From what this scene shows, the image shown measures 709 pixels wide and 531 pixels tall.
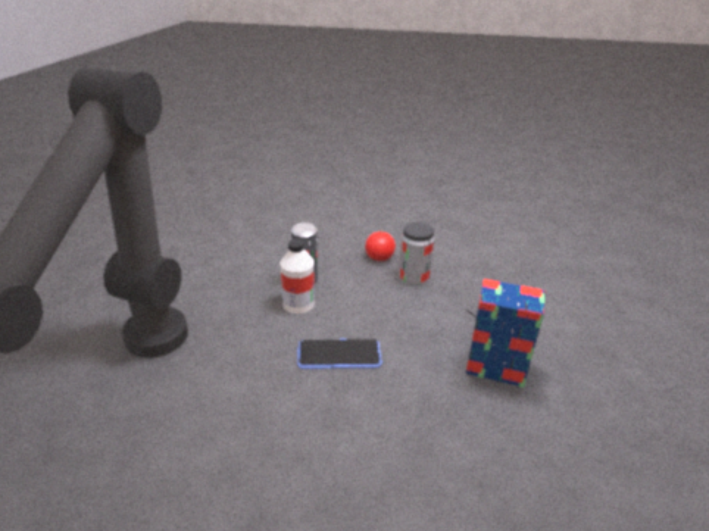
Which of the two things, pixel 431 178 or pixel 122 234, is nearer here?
pixel 122 234

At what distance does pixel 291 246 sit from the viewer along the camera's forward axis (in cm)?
101.6

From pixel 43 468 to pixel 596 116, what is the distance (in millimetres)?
2167

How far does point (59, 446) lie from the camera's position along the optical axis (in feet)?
2.587

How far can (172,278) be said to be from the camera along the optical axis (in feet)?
3.052

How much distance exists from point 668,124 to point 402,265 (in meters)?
1.517

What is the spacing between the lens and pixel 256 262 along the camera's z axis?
123.4 centimetres

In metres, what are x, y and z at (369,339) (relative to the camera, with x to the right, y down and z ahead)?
(0.028, 0.138, 1.010)

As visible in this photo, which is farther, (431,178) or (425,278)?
(431,178)

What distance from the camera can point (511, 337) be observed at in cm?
88.6

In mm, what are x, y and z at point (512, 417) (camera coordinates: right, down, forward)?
(250, 241, 877)

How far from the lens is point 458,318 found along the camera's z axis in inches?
42.68

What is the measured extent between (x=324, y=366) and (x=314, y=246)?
0.895 ft

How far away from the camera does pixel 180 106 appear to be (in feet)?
7.322

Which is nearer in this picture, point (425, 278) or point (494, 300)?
point (494, 300)

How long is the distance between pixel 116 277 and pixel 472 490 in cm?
65.2

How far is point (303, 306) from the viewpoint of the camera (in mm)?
1074
